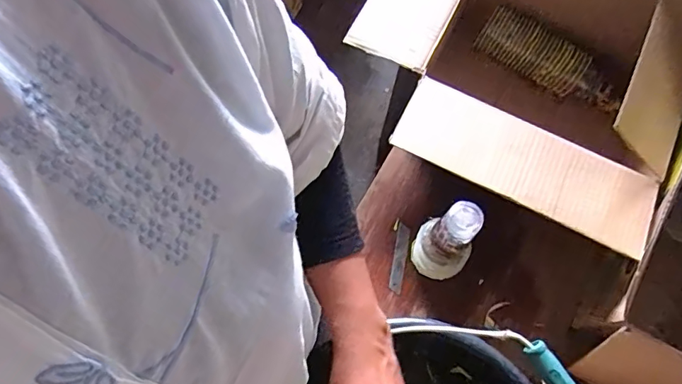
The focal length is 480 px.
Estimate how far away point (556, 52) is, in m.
0.73
